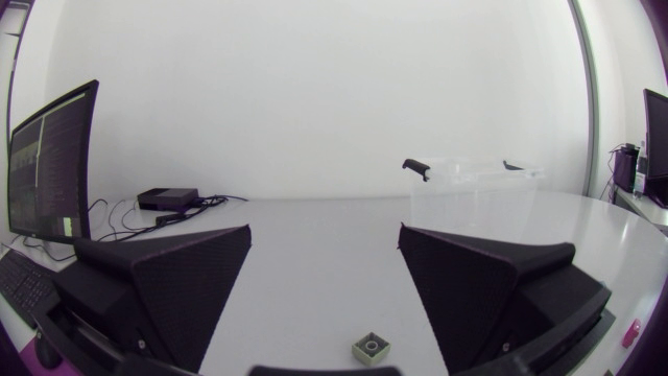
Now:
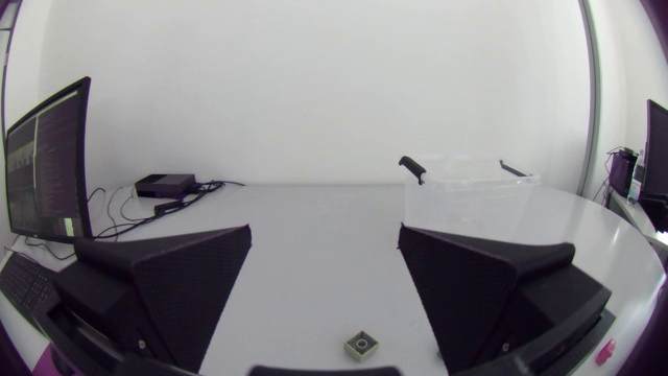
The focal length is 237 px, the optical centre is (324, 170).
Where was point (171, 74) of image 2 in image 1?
[176, 89]
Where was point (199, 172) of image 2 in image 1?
[202, 187]
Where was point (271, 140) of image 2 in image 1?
[274, 154]
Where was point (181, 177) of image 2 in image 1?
[183, 190]
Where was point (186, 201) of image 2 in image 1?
[188, 213]
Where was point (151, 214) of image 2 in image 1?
[153, 224]
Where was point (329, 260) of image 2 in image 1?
[333, 266]
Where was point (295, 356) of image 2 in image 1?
[298, 361]
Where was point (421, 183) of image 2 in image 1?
[425, 179]
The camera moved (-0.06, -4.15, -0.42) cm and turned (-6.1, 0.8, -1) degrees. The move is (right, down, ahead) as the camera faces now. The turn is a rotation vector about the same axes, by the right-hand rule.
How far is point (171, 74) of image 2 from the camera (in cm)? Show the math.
Match in image 1: (176, 89)
Lens distortion: too large to triangulate
Depth by eye: about 71.0 cm
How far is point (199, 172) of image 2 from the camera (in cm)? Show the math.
Match in image 1: (202, 187)
Lens distortion: too large to triangulate
Depth by eye: about 82.6 cm
